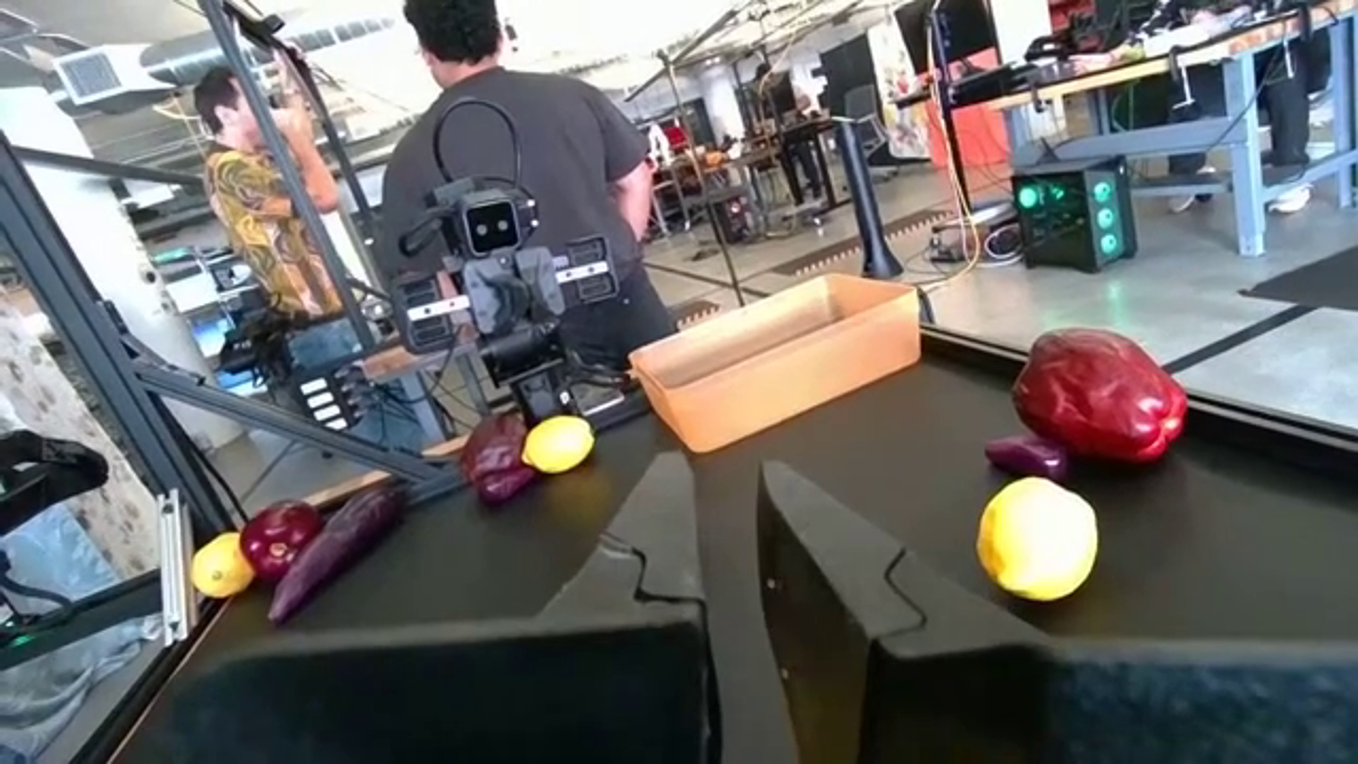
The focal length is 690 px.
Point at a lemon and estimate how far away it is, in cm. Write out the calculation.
Position in the image: (1040, 527)
Opposite edges: (1012, 590), (1062, 489)
Apparent span = √((1062 − 1012)² + (590 − 489)²) = 113 px
True span ≈ 5.5 cm
Depth = focal length × true span / apparent span = 690 × 5.5 / 113 = 33.6 cm
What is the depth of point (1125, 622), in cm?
29.6
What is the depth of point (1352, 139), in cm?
295.3
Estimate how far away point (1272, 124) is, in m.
3.071
